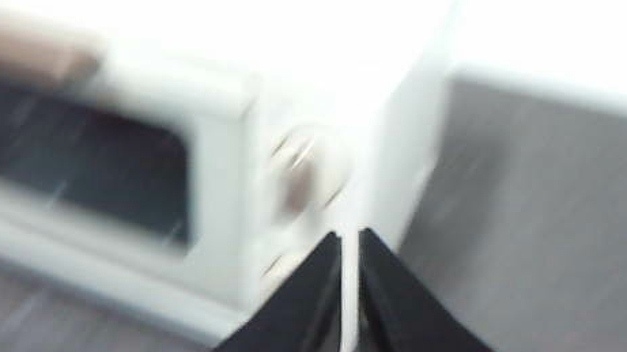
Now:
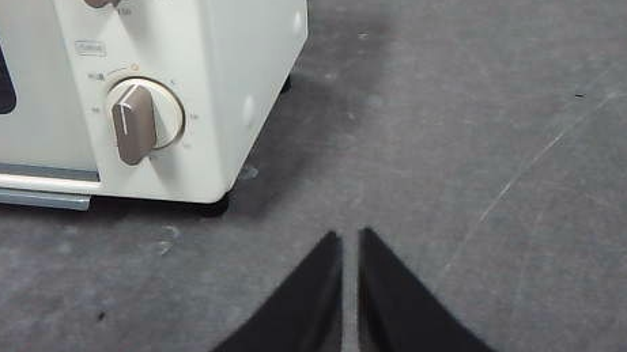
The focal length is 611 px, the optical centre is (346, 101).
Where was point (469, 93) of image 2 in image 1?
[578, 254]
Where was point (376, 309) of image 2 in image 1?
on the gripper
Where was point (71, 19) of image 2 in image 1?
[262, 201]
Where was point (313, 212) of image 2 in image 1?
out of view
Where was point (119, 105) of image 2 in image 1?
hidden
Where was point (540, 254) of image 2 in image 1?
out of view
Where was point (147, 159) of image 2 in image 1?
hidden
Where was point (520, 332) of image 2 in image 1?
out of view
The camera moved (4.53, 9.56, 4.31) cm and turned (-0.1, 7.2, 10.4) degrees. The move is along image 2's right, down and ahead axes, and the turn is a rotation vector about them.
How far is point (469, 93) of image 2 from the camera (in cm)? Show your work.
Match in image 1: (578, 254)
Lens distortion: small
Corrected for the turn = (578, 254) rotated by (0.1, -7.2, -10.4) degrees = (516, 211)
Shift in y = 211 - 93 = 118 px
Pixels from centre = 211 - 101 = 110 px
Depth = (focal length * move down - pixels from centre * move ahead) / shift = (611 * 9.56 - 110 * 4.31) / 118 = (5841.16 - 474.1) / 118 = 5367.06 / 118 = 45.5 cm
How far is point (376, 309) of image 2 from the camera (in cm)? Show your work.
Match in image 1: it moves with the camera, so can't triangulate
Estimated depth ≈ 8.9 cm
